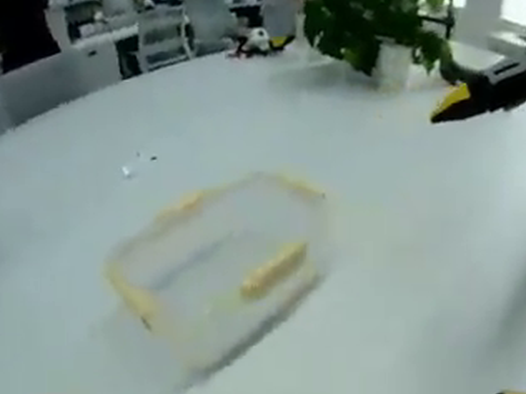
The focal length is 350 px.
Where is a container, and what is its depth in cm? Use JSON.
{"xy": [230, 260], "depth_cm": 35.0}
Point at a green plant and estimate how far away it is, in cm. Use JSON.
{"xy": [352, 15], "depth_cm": 64.4}
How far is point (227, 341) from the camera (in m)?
0.27
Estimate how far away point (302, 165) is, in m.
0.48
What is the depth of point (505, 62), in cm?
24.7
